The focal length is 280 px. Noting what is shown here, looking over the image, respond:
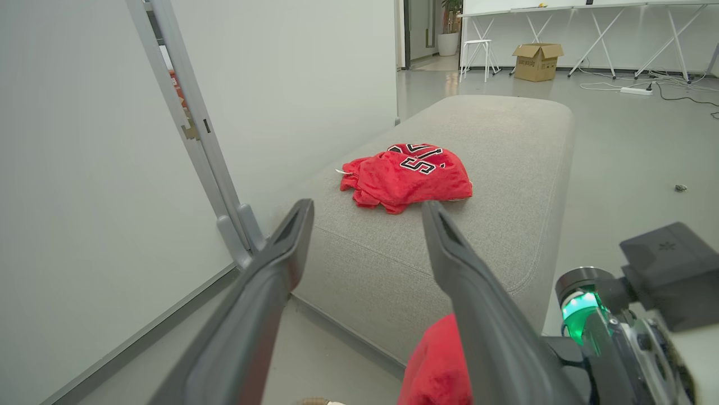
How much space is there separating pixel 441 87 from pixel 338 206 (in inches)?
109.60

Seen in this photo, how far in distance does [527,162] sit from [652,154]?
1.240 metres

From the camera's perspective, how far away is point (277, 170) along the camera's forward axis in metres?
0.900

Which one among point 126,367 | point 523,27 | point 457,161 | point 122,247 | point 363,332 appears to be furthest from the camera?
point 523,27

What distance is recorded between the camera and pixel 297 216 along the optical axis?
3.69 inches

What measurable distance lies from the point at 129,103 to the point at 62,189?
0.678 ft

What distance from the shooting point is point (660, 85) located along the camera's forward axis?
2.156 meters

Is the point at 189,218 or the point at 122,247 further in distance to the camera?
the point at 189,218

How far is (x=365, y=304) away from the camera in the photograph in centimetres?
48.4

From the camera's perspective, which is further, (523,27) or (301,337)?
(523,27)

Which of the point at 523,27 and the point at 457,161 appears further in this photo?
the point at 523,27

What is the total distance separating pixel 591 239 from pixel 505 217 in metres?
0.654

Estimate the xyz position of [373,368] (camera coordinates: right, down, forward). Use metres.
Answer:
(0.034, 0.391, 0.613)

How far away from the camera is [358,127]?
3.960ft

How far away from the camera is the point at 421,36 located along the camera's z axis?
4031 mm

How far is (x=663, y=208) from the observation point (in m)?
0.941

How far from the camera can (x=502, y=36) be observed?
3.077m

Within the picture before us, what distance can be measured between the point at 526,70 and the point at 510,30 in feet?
2.332

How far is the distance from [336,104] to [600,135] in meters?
1.504

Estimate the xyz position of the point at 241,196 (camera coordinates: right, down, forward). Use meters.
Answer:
(-0.348, 0.007, 0.813)

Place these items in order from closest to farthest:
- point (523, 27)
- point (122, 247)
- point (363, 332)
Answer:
1. point (363, 332)
2. point (122, 247)
3. point (523, 27)

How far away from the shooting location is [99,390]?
1.982 ft

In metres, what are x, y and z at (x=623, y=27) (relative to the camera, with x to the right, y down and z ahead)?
(2.398, -1.517, 2.341)
